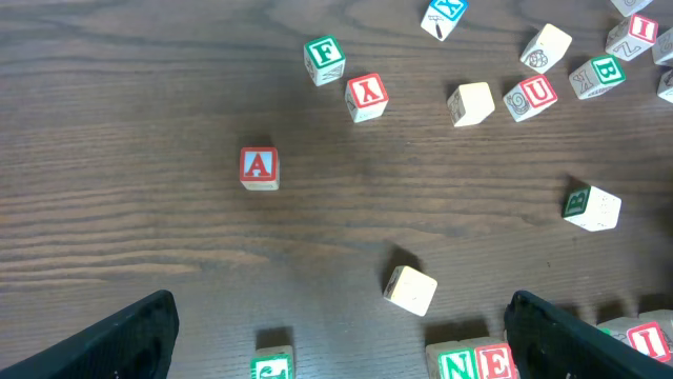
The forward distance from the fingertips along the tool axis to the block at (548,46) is 30.0cm.
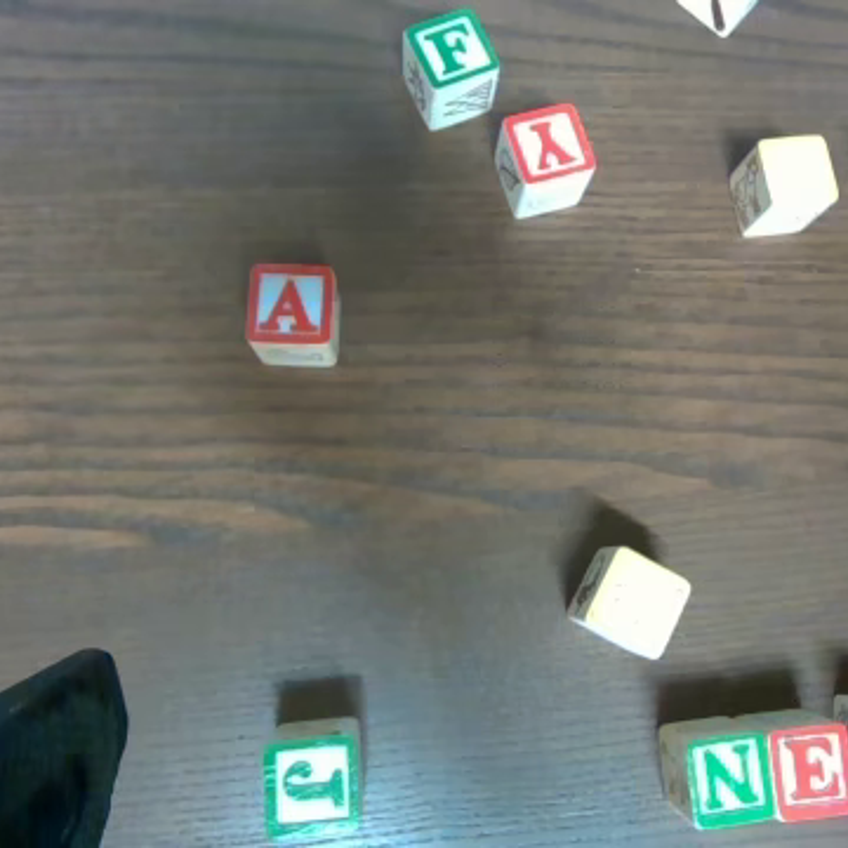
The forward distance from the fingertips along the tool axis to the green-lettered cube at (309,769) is 10.2cm.
